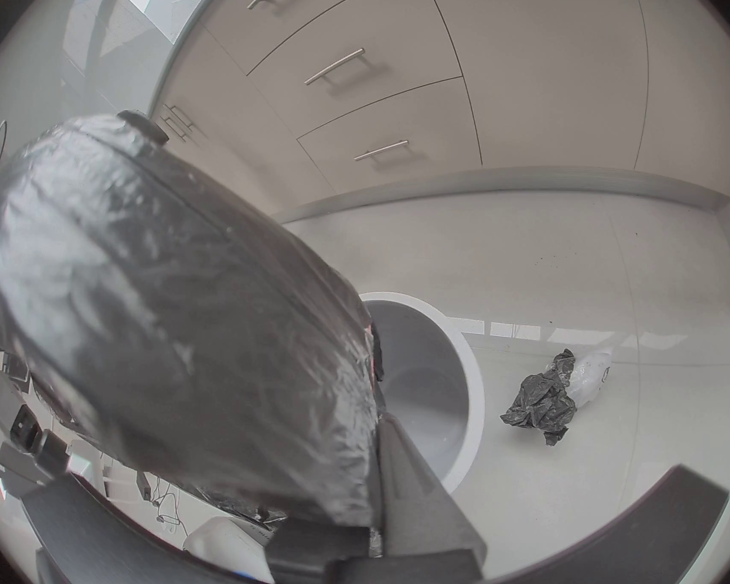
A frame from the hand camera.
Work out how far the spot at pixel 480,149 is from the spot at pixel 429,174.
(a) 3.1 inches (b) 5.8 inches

b

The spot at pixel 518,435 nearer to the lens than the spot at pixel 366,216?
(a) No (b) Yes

b

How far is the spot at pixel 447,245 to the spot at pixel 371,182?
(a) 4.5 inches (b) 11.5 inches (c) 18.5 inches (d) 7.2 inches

b

